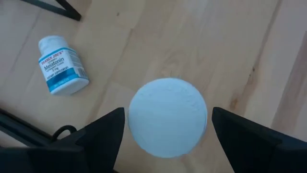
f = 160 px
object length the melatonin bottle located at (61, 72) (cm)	9.2
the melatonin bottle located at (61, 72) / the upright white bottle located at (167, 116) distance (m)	0.190
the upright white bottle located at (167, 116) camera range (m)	0.099
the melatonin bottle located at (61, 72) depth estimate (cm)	22.0
